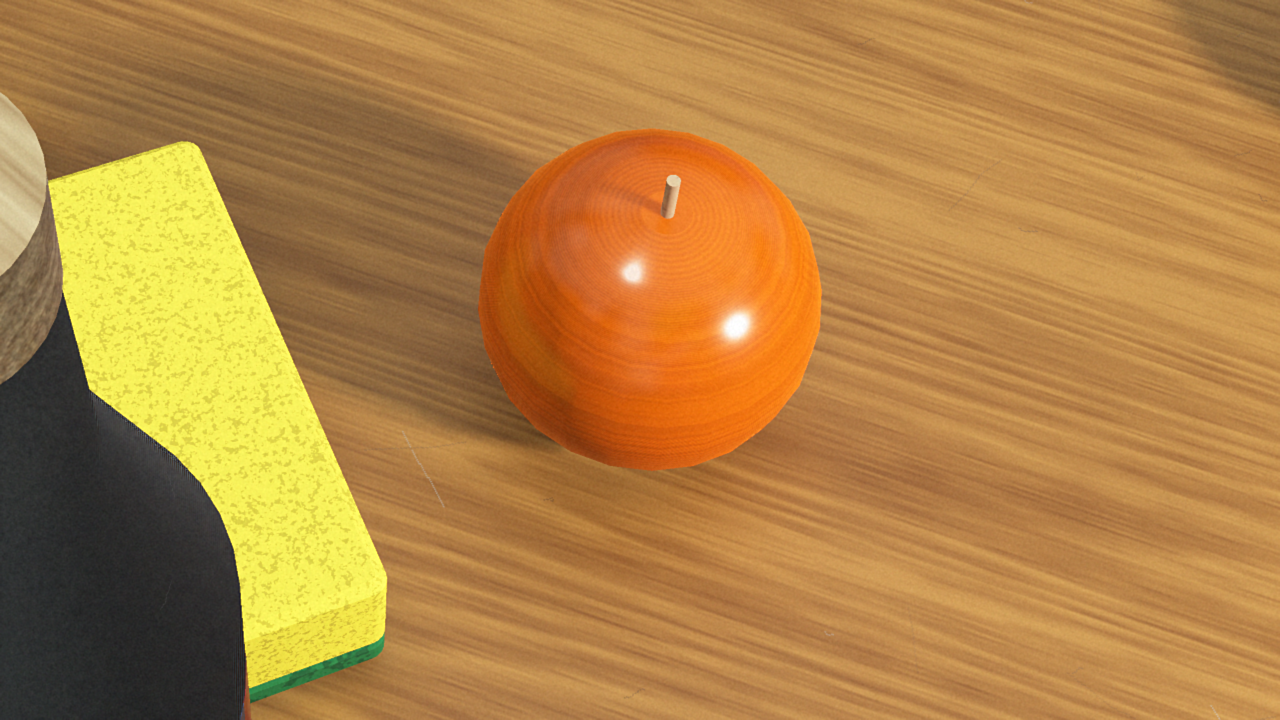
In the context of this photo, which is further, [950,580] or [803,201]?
[803,201]

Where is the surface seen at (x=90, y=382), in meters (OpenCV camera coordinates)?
(-0.099, 0.004, 0.456)

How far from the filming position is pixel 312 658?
0.46 meters

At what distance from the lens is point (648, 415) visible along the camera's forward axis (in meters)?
0.45

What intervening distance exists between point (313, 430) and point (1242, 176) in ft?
0.70

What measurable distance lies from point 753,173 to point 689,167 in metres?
0.01

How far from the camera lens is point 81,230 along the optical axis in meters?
0.47

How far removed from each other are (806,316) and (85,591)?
0.20 meters

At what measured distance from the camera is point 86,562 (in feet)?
0.93

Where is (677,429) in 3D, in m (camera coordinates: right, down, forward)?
(0.007, 0.012, 0.457)

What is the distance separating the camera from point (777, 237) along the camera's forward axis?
0.46 m

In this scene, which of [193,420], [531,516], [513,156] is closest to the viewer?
[193,420]

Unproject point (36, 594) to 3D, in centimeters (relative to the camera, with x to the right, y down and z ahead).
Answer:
(-6.7, 2.6, 28.1)

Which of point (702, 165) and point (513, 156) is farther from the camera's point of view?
point (513, 156)

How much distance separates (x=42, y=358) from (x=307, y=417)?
0.20 meters

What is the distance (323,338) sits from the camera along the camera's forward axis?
0.50 meters

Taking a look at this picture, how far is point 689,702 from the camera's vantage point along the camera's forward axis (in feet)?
1.54

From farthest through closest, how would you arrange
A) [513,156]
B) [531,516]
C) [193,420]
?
[513,156], [531,516], [193,420]

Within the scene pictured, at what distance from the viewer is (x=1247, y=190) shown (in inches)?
21.35

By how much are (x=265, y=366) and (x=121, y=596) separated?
0.17 metres

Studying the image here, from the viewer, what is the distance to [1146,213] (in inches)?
21.12

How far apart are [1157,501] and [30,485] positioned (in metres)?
0.29

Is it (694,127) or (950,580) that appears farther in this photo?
(694,127)
